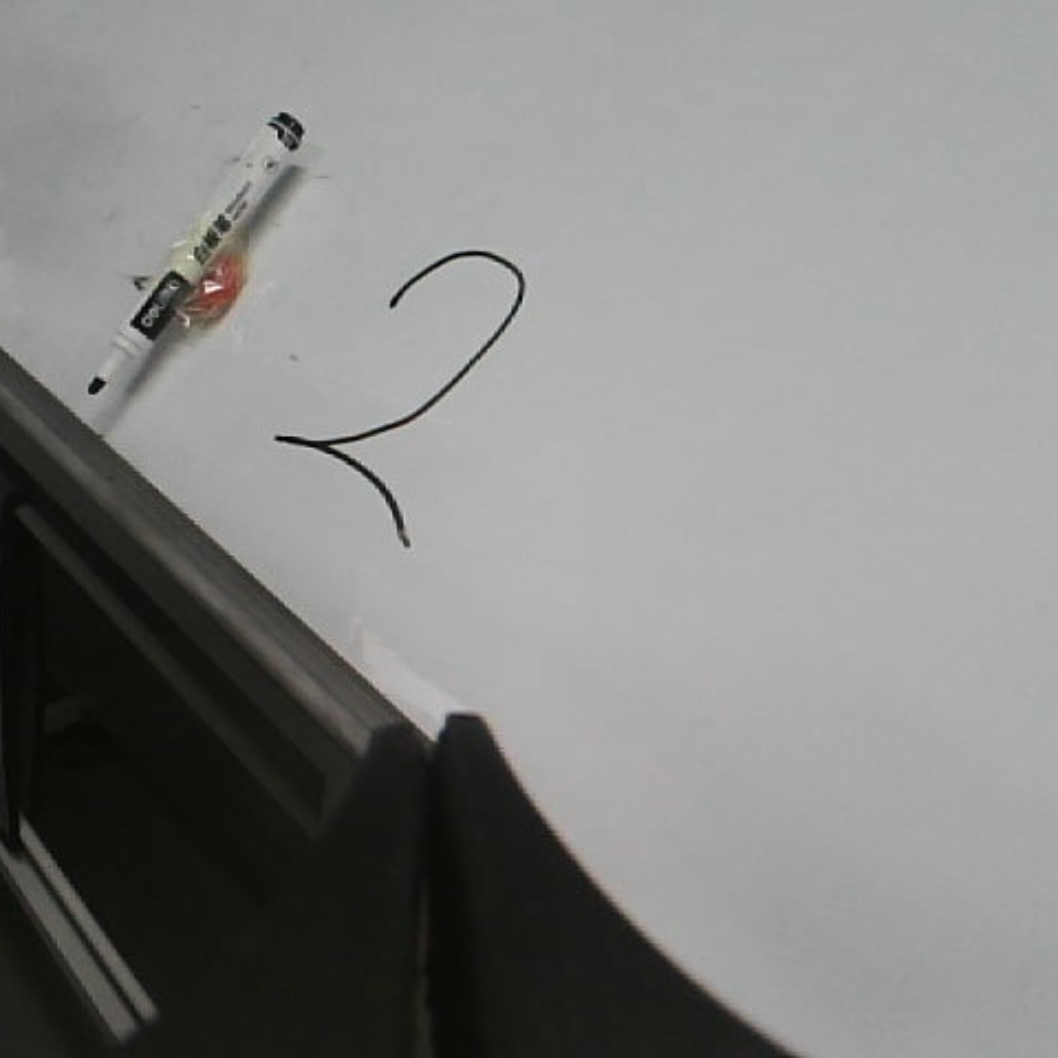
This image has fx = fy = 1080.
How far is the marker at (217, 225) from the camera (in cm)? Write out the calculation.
Physical span ≈ 14.4 cm
Edges: (94, 394), (294, 120)
Span in pixels = √((294 − 94)² + (394 − 120)²) = 339 px
Depth = focal length × physical span / span in pixels = 1080 × 14.4 / 339 = 45.9 cm
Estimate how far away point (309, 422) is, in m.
0.404
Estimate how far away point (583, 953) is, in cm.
7.2
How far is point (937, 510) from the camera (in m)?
0.291
